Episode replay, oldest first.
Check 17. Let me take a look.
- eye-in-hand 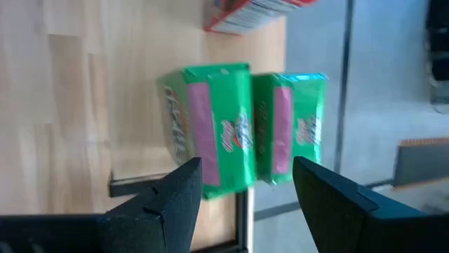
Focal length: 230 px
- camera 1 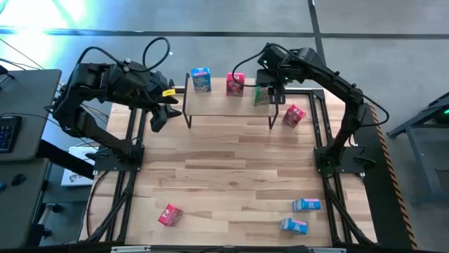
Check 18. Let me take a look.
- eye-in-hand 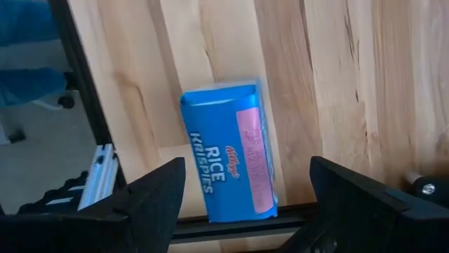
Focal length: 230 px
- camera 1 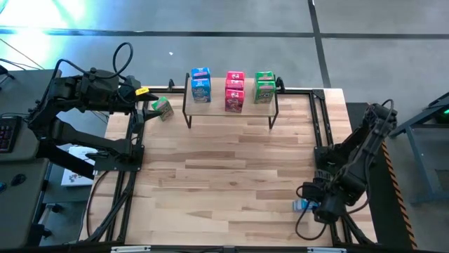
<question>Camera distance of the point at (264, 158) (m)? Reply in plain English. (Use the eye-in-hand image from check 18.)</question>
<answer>I'd say 0.11m.</answer>
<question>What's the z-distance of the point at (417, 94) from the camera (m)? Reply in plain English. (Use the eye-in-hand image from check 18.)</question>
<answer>It's 0.21m away.</answer>
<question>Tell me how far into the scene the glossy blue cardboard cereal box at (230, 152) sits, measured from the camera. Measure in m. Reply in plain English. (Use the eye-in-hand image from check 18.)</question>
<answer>Approximately 0.11m.</answer>
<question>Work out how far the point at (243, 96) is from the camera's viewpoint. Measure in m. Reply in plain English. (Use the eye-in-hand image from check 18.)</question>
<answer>Roughly 0.11m.</answer>
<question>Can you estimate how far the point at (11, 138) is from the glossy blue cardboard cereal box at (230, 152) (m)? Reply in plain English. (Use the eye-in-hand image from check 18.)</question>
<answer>They're about 1.67m apart.</answer>
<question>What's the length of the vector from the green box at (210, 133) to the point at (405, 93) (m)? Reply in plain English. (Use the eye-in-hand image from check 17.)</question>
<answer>Just about 2.46m.</answer>
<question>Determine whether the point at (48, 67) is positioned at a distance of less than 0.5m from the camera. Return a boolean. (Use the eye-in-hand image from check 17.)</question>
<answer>true</answer>
